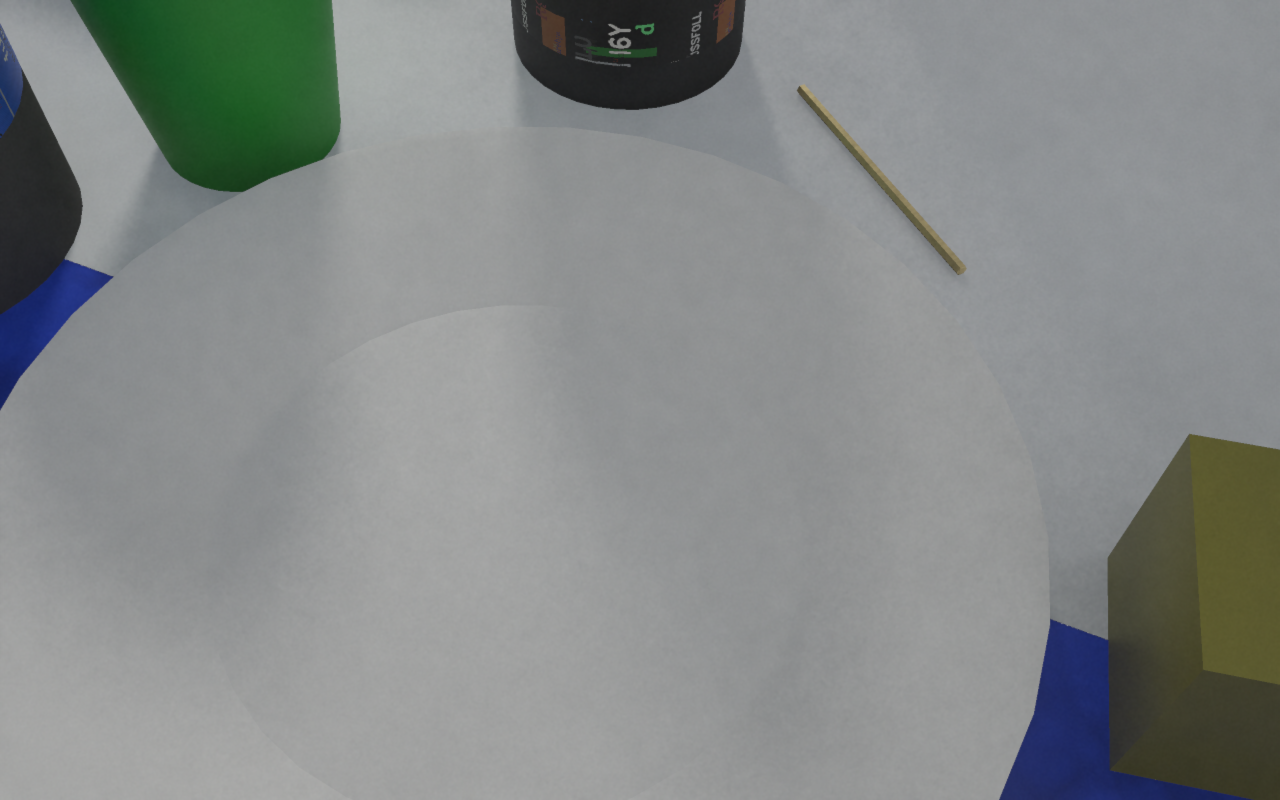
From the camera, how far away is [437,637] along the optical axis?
249mm

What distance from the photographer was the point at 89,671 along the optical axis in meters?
0.235

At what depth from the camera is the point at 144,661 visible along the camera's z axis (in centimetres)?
24.0

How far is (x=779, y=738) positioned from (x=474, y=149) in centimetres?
16.4

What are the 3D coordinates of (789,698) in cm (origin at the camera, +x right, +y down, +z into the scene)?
(2.9, 5.8, 24.0)

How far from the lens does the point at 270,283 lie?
29.2 cm

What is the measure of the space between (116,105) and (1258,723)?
319 mm

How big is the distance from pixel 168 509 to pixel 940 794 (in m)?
0.166

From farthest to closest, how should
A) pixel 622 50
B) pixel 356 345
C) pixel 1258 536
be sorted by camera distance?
pixel 622 50 > pixel 356 345 > pixel 1258 536

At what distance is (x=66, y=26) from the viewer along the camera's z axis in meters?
0.367

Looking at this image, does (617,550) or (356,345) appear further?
(356,345)

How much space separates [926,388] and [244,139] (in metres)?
0.179

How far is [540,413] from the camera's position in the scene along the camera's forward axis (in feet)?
0.923

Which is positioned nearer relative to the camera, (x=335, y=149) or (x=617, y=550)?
(x=617, y=550)

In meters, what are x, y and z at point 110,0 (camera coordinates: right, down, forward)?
(-0.116, -0.088, 0.271)

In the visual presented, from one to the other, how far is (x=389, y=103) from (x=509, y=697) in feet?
0.602

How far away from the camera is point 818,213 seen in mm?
298

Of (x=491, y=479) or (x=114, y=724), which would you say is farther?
(x=491, y=479)

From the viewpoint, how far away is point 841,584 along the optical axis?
253mm

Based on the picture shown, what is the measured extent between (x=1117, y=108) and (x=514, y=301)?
0.184 metres

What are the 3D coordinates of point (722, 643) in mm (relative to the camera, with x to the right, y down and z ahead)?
(17, 49, 248)

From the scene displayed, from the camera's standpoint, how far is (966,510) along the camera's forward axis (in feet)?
0.834

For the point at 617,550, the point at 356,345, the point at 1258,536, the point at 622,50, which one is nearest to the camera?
the point at 1258,536
